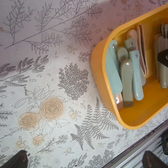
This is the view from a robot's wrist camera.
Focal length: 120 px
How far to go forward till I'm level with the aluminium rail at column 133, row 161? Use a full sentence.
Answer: Along the tool axis, the aluminium rail at column 133, row 161 sits beyond the tool tip by 140 mm.
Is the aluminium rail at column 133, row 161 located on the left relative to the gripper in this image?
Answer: No
